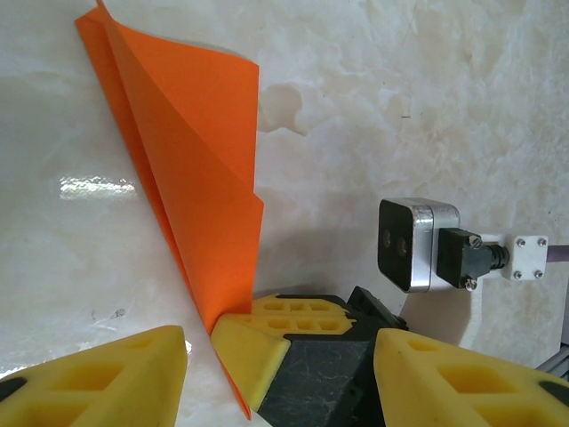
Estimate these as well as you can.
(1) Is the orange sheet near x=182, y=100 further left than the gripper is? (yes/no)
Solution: yes
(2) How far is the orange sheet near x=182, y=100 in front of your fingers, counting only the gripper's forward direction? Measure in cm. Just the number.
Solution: 9.6
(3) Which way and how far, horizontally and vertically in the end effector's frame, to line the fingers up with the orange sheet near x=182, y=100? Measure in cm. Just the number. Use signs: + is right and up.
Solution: (-4.5, 5.0)
